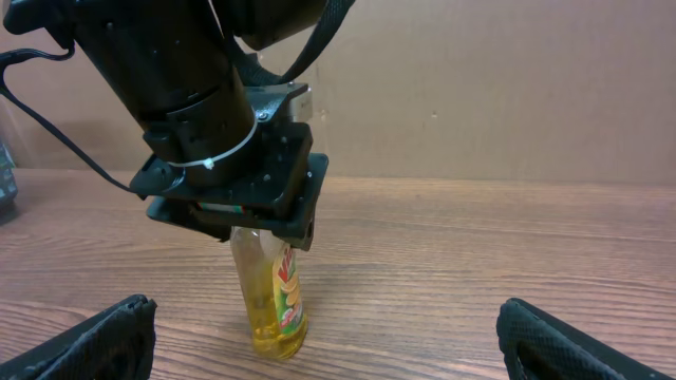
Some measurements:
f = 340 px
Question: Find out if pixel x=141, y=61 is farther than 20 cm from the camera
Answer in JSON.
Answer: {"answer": false}

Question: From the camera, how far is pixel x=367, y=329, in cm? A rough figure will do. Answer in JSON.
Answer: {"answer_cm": 32}

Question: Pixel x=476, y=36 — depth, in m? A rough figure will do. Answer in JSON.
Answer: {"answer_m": 0.51}

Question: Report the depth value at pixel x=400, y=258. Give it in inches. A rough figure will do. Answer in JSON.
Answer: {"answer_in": 16}

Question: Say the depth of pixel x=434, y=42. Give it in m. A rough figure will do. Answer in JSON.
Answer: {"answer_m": 0.53}

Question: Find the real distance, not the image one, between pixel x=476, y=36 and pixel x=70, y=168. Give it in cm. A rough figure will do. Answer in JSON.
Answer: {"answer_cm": 90}

